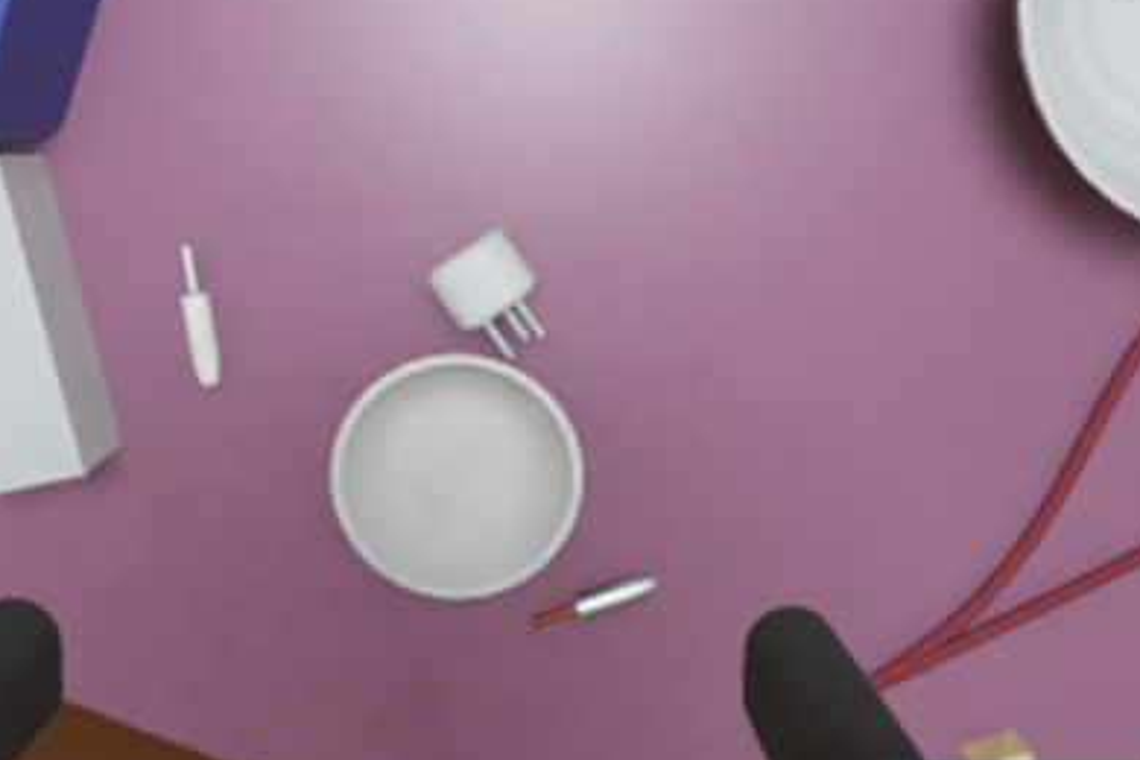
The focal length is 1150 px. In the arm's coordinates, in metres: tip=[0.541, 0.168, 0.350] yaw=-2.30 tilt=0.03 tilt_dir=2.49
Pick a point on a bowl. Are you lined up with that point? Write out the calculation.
Bowl: at (457, 477)
Where the gripper would land: (470, 323)
Error right in the image ≈ -0.005 m
Error up in the image ≈ -0.060 m
Image right, in the arm's axes = (cos(yaw), sin(yaw)) = (cos(-2.30), sin(-2.30)) = (-0.666, -0.746)
Image up, in the arm's axes = (-sin(yaw), cos(yaw)) = (0.746, -0.666)
Move = error right × image right + error up × image up = -0.005 × (-0.666, -0.746) + (-0.060) × (0.746, -0.666) = (-0.041, 0.044) m
New position = tip + move = (0.541, 0.168) + (-0.041, 0.044) = (0.500, 0.212) m
Length of the move = √((-0.041)² + 0.044²) = 0.060 m
Lined up (within 0.02 m)? 0.060 ≥ 0.02, so no
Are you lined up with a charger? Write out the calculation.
Charger: at (486, 285)
Where the gripper would land: (470, 323)
Error right in the image ≈ 0.006 m
Error up in the image ≈ 0.013 m
Image right, in the arm's axes = (cos(yaw), sin(yaw)) = (cos(-2.30), sin(-2.30)) = (-0.666, -0.746)
Image up, in the arm's axes = (-sin(yaw), cos(yaw)) = (0.746, -0.666)
Move = error right × image right + error up × image up = 0.006 × (-0.666, -0.746) + 0.013 × (0.746, -0.666) = (0.006, -0.013) m
New position = tip + move = (0.541, 0.168) + (0.006, -0.013) = (0.547, 0.155) m
Length of the move = √(0.006² + (-0.013)²) = 0.014 m
Lined up (within 0.02 m)? 0.014 < 0.02, so yes
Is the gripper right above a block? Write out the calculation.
Block: at (7, 320)
Where the gripper would land: (470, 323)
Error right in the image ≈ -0.150 m
Error up in the image ≈ 0.003 m
Image right, in the arm's axes = (cos(yaw), sin(yaw)) = (cos(-2.30), sin(-2.30)) = (-0.666, -0.746)
Image up, in the arm's axes = (-sin(yaw), cos(yaw)) = (0.746, -0.666)
Move = error right × image right + error up × image up = -0.150 × (-0.666, -0.746) + 0.003 × (0.746, -0.666) = (0.102, 0.110) m
New position = tip + move = (0.541, 0.168) + (0.102, 0.110) = (0.643, 0.278) m
Length of the move = √(0.102² + 0.110²) = 0.150 m
Lined up (within 0.02 m)? 0.150 ≥ 0.02, so no
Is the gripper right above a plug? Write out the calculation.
Plug: at (200, 323)
Where the gripper would land: (470, 323)
Error right in the image ≈ -0.095 m
Error up in the image ≈ -0.003 m
Image right, in the arm's axes = (cos(yaw), sin(yaw)) = (cos(-2.30), sin(-2.30)) = (-0.666, -0.746)
Image up, in the arm's axes = (-sin(yaw), cos(yaw)) = (0.746, -0.666)
Move = error right × image right + error up × image up = -0.095 × (-0.666, -0.746) + (-0.003) × (0.746, -0.666) = (0.061, 0.073) m
New position = tip + move = (0.541, 0.168) + (0.061, 0.073) = (0.602, 0.241) m
Length of the move = √(0.061² + 0.073²) = 0.095 m
Lined up (within 0.02 m)? 0.095 ≥ 0.02, so no
